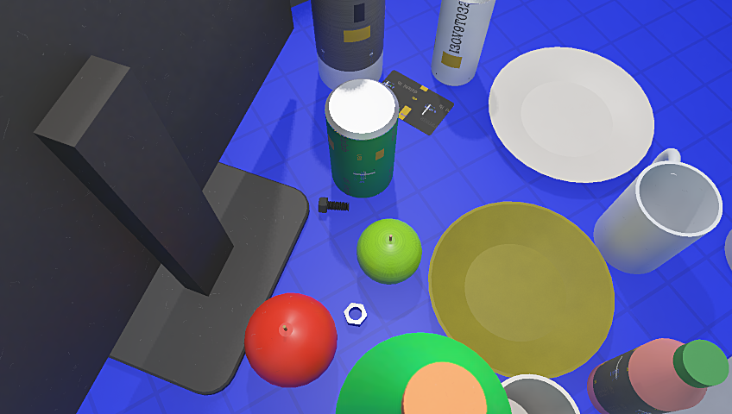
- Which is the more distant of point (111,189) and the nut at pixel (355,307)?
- the nut at pixel (355,307)
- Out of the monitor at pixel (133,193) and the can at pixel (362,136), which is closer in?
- the monitor
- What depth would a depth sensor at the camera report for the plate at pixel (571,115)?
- 62.6 cm
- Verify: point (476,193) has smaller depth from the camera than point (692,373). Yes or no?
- no
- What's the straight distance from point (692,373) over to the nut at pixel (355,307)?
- 27.8 cm
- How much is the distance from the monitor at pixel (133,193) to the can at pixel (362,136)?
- 19.9 cm
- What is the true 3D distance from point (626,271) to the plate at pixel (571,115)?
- 18.7 cm
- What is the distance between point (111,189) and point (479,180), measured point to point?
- 38.2 cm
